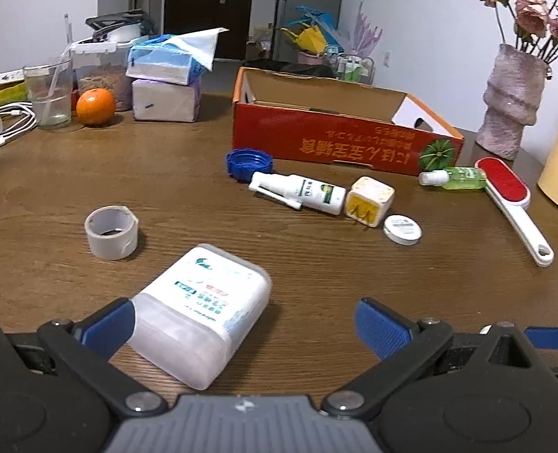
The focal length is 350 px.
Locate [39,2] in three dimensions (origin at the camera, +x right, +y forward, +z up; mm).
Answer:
(-1834, 1786, 1768)

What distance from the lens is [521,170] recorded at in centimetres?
61.3

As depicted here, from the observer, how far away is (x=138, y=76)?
1.513ft

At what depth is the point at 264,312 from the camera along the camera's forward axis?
0.819ft

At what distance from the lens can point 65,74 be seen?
0.425m

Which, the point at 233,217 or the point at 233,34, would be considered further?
the point at 233,34

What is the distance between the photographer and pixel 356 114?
64.0 centimetres

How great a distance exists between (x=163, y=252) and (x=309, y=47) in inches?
103.38

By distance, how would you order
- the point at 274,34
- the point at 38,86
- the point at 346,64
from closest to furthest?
the point at 38,86 → the point at 346,64 → the point at 274,34

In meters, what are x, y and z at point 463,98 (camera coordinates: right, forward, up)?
(0.729, 1.146, 0.484)

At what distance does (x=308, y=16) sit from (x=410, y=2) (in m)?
1.099

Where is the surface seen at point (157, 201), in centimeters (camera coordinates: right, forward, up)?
(-12.3, 33.7, 2.5)

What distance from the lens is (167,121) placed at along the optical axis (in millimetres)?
506

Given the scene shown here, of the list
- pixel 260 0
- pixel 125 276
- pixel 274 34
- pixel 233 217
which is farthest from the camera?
pixel 260 0

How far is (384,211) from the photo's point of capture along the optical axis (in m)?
0.350

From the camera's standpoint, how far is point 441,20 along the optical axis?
121.4 cm

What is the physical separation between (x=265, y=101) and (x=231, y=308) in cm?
50.6

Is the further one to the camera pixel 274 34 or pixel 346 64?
pixel 274 34

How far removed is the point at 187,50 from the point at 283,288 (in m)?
0.378

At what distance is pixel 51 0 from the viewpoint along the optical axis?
1.816m

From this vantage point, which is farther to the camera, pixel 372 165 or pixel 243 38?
pixel 243 38

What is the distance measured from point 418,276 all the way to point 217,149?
0.974 ft

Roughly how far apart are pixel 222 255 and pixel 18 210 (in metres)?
0.243
